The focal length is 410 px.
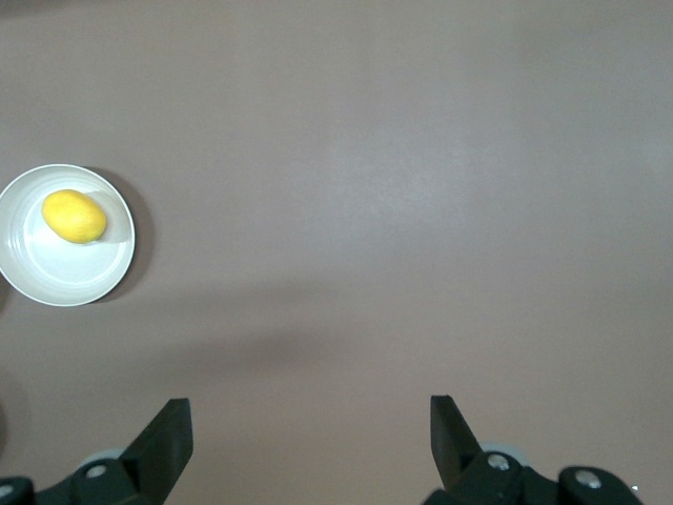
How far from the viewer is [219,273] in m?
0.594

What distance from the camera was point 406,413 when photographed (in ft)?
2.004

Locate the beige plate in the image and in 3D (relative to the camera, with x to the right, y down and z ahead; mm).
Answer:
(63,279), at (-399, 36, 585)

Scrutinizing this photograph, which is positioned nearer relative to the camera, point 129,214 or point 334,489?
point 129,214

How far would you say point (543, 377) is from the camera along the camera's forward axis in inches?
24.09

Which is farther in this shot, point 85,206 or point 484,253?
point 484,253

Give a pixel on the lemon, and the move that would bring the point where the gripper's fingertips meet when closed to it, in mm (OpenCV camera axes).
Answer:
(74,215), offset (-334, -111, 362)

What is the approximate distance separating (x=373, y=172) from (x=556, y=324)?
35.7 cm

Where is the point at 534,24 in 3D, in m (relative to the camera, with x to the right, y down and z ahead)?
(0.282, -0.331, 0.582)

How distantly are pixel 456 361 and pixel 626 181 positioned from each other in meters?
0.366

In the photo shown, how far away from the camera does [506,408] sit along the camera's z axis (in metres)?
0.613

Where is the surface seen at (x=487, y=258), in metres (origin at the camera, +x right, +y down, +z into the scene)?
(0.219, 0.006, 0.600)

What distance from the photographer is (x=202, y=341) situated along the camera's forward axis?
23.58 inches

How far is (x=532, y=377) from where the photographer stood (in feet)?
2.006

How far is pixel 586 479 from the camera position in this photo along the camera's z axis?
95mm

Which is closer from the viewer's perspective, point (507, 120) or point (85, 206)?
point (85, 206)

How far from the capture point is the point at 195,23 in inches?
22.54

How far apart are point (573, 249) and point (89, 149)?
2.370ft

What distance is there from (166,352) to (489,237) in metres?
0.506
